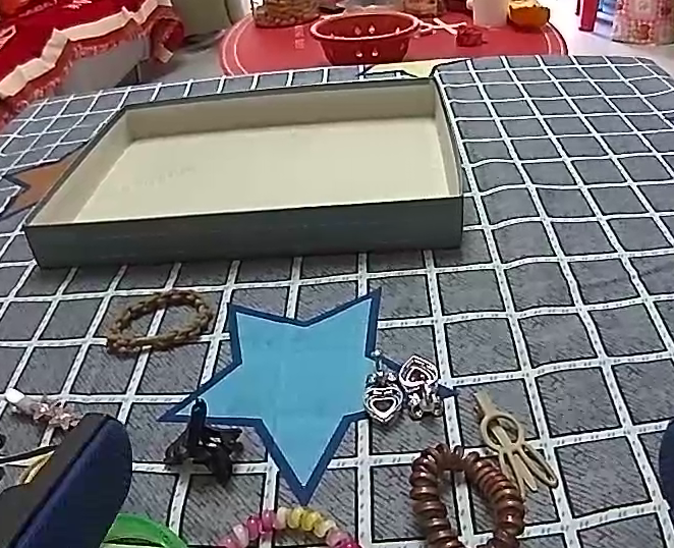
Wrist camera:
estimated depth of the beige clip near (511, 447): 252 mm.
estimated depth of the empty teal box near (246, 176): 476 mm.
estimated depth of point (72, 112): 670 mm.
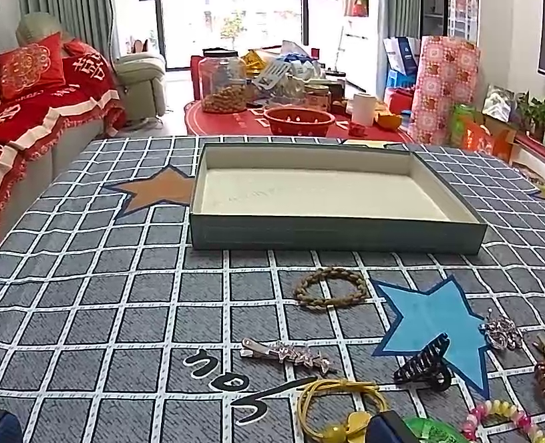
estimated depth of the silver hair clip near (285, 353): 249 mm.
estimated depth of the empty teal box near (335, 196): 479 mm.
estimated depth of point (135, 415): 205 mm.
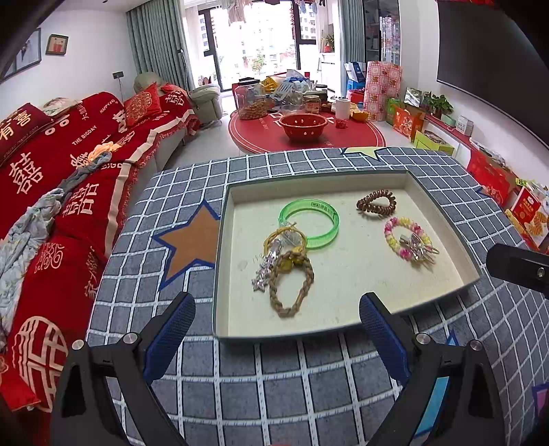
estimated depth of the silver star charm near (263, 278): 216 mm.
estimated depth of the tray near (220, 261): 210 mm.
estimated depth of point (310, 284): 211 mm.
